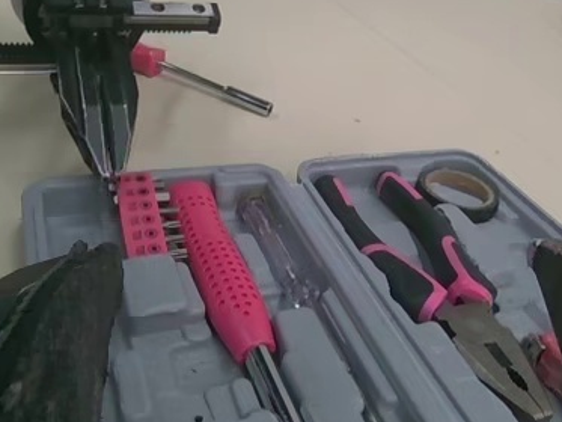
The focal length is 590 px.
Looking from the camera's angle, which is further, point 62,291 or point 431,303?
point 431,303

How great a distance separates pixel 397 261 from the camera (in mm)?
249

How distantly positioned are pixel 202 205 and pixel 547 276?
184 mm

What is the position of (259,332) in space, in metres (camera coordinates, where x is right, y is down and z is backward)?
(-0.007, 0.043, -0.210)

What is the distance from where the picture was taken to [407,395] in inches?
7.46

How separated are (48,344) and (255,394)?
0.135 metres

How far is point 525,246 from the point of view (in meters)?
0.287

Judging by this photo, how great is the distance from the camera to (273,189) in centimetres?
28.1

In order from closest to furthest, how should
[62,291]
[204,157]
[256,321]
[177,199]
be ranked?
[62,291]
[256,321]
[177,199]
[204,157]

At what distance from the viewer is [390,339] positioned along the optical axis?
0.208 meters

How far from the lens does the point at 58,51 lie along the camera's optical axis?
26.3 cm

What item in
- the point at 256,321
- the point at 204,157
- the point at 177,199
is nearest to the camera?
the point at 256,321

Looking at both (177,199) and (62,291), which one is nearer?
(62,291)

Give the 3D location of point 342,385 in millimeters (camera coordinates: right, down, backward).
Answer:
(20, 57, -195)

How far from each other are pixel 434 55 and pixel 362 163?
26.2cm

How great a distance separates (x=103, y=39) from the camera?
0.268m

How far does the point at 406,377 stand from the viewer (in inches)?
7.68

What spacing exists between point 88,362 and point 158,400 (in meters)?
0.112

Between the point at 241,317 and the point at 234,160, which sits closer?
the point at 241,317

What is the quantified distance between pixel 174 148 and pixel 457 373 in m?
0.197

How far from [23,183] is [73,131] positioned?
0.049 m

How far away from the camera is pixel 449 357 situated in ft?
0.683

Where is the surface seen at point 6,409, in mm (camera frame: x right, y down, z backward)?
(-27, 20, -59)
